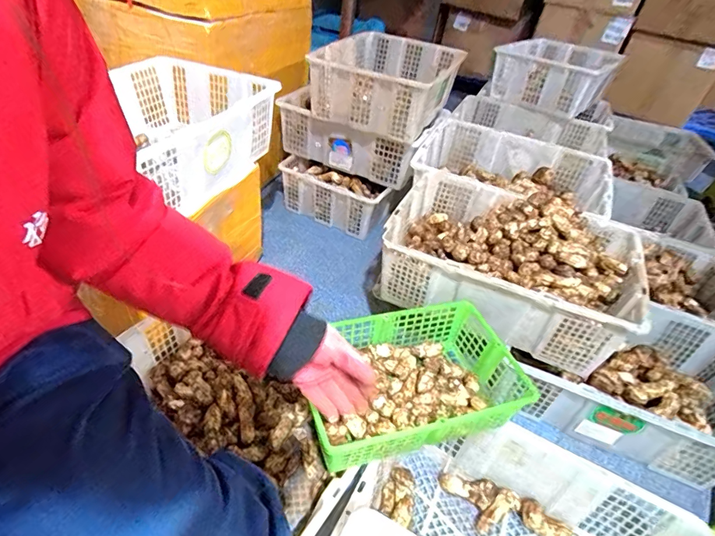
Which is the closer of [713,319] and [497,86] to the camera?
[713,319]

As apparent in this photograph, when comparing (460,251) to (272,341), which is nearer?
(272,341)

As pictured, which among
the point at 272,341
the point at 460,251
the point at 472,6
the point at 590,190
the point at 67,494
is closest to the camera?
the point at 67,494

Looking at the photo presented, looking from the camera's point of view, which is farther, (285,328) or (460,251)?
(460,251)

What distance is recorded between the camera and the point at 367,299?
46.32 inches

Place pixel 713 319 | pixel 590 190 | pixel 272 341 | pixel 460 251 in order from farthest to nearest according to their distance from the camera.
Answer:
1. pixel 590 190
2. pixel 713 319
3. pixel 460 251
4. pixel 272 341

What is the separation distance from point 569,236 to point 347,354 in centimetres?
64.1

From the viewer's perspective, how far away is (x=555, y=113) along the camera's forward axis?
144.5 cm

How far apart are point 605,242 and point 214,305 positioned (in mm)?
827

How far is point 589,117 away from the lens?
5.473 ft

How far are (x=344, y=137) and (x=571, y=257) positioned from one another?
2.279 feet

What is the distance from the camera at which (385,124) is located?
1138 mm

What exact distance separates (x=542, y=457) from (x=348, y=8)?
149.7 centimetres

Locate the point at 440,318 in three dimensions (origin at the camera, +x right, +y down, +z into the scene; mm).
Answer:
(150, 93, 789)

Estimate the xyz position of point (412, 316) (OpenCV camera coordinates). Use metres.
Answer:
(0.097, 0.087, 0.763)

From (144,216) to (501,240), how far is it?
2.320 ft

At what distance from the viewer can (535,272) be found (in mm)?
837

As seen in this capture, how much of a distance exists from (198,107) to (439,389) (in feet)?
2.823

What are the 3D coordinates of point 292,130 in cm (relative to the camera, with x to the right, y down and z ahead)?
(-20.6, -42.9, 131.2)

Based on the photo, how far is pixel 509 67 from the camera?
1.477 meters

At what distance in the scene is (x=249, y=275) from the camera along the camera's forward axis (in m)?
0.438

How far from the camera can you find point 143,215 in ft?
1.242

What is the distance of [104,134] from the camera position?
12.39 inches
